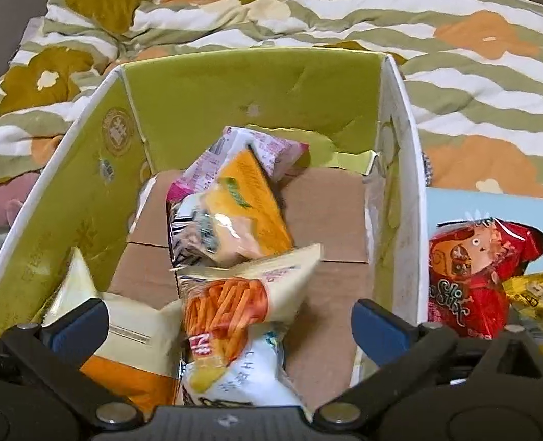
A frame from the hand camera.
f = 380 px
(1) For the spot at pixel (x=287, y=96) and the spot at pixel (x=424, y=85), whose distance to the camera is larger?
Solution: The spot at pixel (x=424, y=85).
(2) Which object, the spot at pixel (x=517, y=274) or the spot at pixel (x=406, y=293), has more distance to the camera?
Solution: The spot at pixel (x=517, y=274).
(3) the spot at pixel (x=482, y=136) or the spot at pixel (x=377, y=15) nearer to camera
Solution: The spot at pixel (x=482, y=136).
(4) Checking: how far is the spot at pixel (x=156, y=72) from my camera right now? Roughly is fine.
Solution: 32cm.
